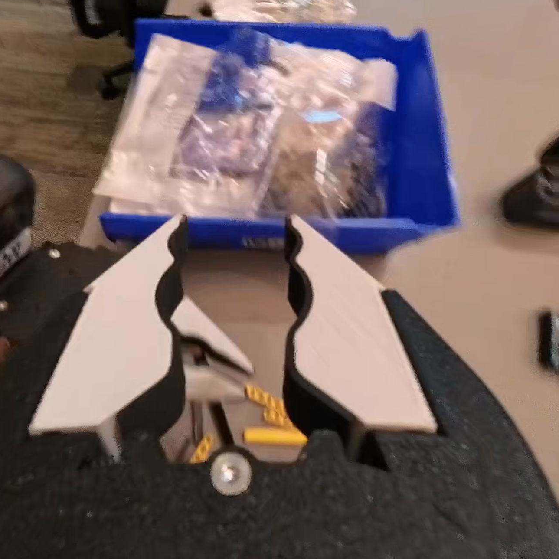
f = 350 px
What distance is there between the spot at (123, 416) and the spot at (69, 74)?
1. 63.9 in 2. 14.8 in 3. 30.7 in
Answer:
1. 63.9 in
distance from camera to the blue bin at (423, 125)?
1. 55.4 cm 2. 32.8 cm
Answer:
2. 32.8 cm
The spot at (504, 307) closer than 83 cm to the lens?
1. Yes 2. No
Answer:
1. Yes
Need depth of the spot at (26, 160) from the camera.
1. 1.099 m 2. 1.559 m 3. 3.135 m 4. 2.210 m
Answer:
1. 1.099 m
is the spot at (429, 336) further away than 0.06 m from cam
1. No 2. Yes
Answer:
2. Yes
